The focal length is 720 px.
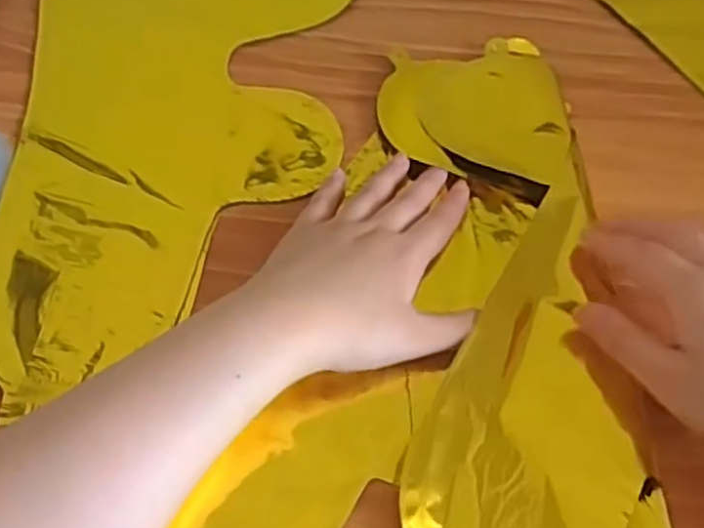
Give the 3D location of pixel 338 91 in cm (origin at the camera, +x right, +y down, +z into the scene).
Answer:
(-1.0, -11.1, 49.5)

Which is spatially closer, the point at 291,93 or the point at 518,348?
the point at 518,348

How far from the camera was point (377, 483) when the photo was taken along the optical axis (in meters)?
0.345

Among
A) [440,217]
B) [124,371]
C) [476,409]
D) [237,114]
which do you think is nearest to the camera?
[124,371]

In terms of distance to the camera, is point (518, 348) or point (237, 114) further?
point (237, 114)

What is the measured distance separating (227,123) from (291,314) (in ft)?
0.610

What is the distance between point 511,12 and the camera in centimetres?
55.8

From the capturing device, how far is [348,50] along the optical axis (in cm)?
52.3

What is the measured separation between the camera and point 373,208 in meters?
0.423

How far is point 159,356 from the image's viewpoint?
31.8cm

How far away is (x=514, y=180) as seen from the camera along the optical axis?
1.502 ft

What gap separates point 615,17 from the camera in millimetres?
569

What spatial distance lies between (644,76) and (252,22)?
27.8cm

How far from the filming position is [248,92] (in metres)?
0.495

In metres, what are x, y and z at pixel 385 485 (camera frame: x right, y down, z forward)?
(0.016, 0.109, 0.343)

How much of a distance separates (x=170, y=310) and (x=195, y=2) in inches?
10.04

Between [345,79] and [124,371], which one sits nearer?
[124,371]

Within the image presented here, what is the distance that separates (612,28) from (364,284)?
1.057 ft

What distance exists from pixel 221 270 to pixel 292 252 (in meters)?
0.059

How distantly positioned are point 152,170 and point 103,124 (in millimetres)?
46

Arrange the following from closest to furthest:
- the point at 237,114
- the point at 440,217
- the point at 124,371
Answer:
the point at 124,371, the point at 440,217, the point at 237,114

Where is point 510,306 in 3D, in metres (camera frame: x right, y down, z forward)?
(0.085, 0.024, 0.394)

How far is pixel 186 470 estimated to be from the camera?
0.306 meters
